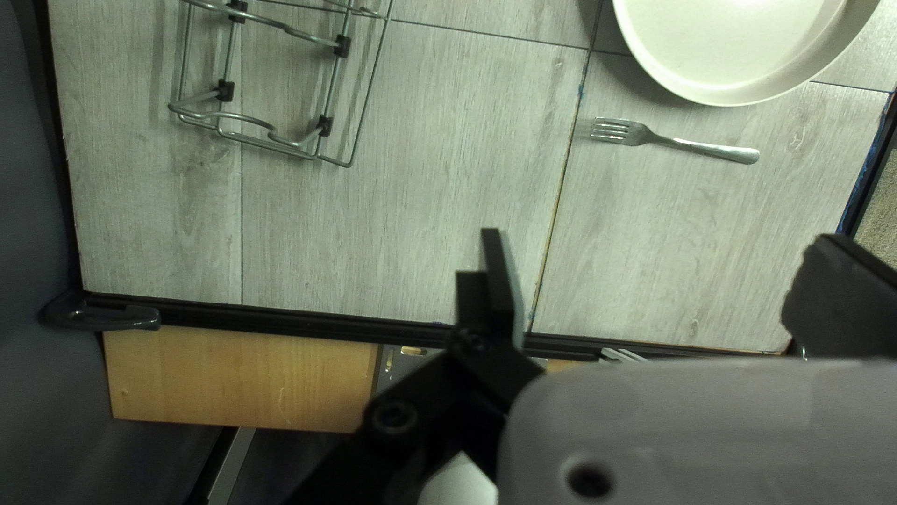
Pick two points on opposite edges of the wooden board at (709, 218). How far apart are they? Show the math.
Actual span ≈ 26.2 cm
Edges: (692, 345), (725, 108)
Apparent span = √((725 - 692)² + (345 - 108)²) = 239 px
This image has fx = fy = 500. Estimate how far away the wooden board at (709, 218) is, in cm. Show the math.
Distance = focal length × actual span / apparent span = 500 × 26.2 / 239 = 54.8 cm
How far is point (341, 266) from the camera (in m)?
0.52
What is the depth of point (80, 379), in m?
0.52
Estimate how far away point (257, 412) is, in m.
0.58
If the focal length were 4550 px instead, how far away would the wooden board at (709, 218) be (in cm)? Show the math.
Distance = focal length × actual span / apparent span = 4550 × 26.2 / 239 = 498.8 cm
